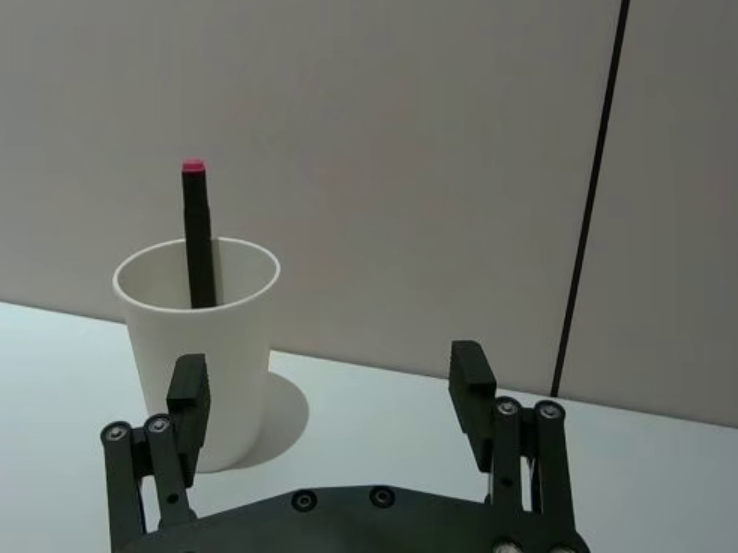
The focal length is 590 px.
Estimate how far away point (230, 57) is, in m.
0.376
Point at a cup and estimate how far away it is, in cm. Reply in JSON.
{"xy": [167, 328], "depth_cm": 28.6}
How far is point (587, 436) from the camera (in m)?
0.364
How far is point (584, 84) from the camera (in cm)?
32.5
